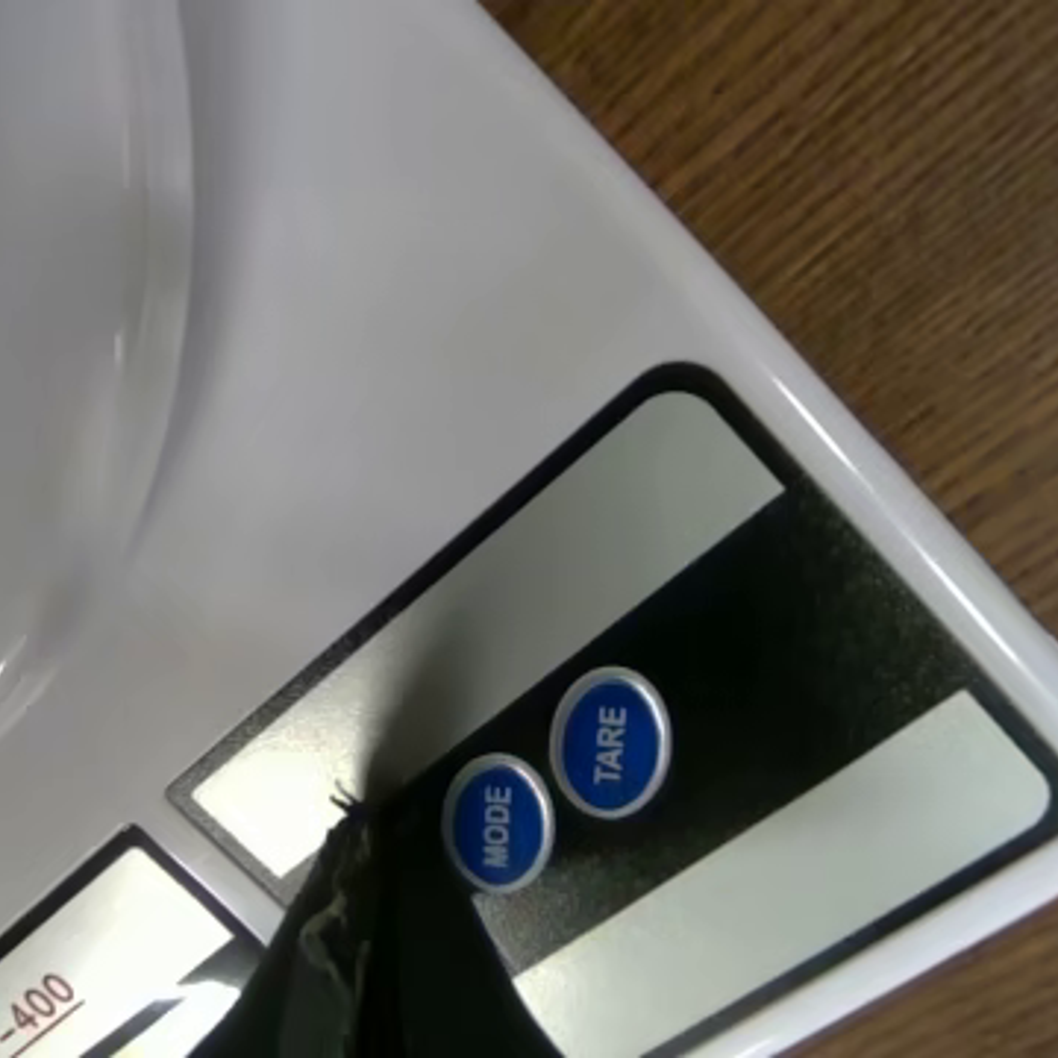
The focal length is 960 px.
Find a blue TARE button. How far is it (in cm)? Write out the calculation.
Position in the image: (615, 721)
Opposite edges: (551, 743), (668, 743)
Size in pixels = 668 − 551 = 117 px
Physical size ≈ 1.1 cm
Depth = focal length × physical size / size in pixels = 960 × 1.1 / 117 = 9.0 cm
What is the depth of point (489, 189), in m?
0.079
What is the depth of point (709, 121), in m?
0.094
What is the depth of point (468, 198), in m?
0.080
